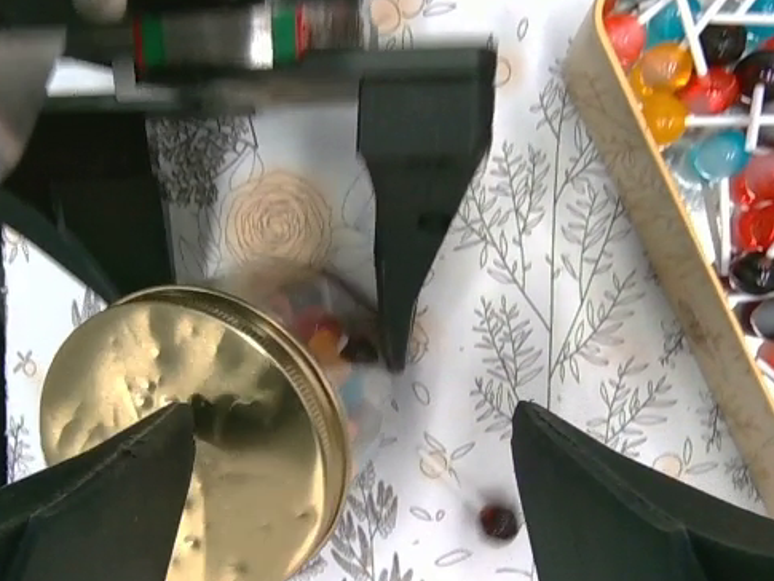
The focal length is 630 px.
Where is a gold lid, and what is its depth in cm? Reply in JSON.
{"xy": [272, 474], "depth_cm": 14.9}
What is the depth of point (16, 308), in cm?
23.8
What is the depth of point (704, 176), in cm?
18.5
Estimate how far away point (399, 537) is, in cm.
22.5
